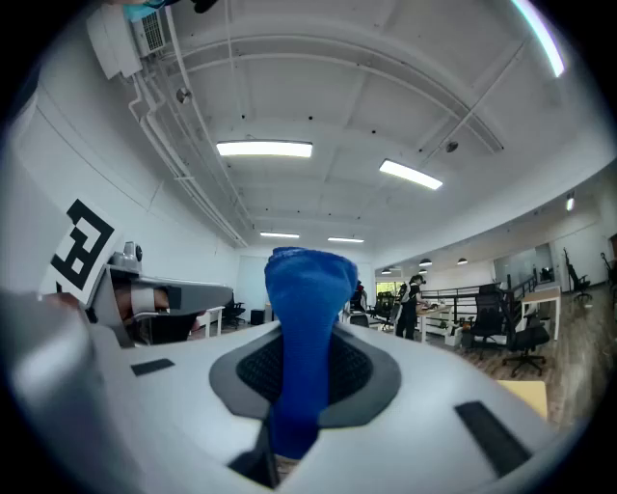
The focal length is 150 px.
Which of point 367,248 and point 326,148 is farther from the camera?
point 367,248

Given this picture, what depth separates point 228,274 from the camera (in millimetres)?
4487

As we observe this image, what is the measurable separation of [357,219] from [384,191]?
1.57 meters

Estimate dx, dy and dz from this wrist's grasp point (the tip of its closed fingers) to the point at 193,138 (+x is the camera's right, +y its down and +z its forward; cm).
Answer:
(-199.8, -192.2, 161.5)

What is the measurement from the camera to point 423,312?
89.21 inches

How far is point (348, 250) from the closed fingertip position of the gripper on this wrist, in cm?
587.0

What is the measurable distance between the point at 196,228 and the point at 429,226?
19.129 feet

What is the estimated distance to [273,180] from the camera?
128.15 inches

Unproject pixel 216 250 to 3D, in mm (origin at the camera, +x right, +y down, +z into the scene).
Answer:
(-2743, 72, 3805)

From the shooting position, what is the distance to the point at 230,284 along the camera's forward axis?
15.006 feet

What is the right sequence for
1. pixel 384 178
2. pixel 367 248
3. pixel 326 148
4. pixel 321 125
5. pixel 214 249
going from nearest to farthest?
1. pixel 321 125
2. pixel 326 148
3. pixel 384 178
4. pixel 214 249
5. pixel 367 248

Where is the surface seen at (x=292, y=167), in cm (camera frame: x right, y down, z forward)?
(-38.8, -171.9, 286.5)

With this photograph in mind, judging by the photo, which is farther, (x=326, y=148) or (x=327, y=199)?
(x=327, y=199)

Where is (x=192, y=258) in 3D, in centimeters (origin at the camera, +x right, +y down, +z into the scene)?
(-272.3, 23.5, 280.5)

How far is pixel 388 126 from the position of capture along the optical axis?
1.78 metres

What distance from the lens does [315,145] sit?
2.29 metres

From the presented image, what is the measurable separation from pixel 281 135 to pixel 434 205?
12.643 feet

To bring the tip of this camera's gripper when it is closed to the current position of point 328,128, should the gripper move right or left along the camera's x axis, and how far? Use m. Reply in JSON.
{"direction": "right", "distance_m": 0.287}

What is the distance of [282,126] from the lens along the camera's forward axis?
190.5 centimetres

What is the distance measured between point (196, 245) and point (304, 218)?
3.19 meters

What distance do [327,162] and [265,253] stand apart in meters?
3.62

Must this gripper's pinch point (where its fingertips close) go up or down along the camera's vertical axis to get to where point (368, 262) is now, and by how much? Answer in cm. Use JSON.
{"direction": "down", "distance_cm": 56.7}

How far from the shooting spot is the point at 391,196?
138.82 inches

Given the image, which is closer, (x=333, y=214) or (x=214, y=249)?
(x=214, y=249)

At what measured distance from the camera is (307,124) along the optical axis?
188.5cm

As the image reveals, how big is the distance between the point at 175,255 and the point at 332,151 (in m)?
3.65

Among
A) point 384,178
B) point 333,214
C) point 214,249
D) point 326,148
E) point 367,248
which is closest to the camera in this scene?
point 326,148
